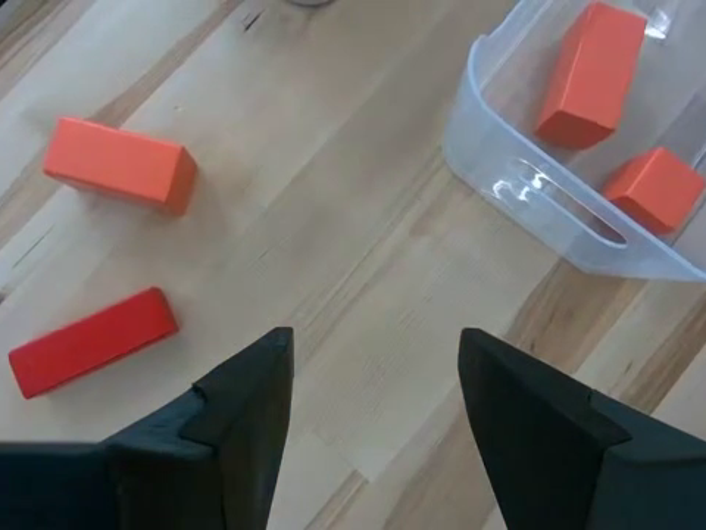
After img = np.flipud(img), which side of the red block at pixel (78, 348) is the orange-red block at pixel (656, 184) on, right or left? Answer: right
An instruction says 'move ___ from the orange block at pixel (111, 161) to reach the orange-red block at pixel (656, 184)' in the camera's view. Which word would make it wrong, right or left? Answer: left
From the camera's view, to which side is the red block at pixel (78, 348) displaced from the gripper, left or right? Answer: left
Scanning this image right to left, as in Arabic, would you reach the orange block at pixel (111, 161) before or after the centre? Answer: after
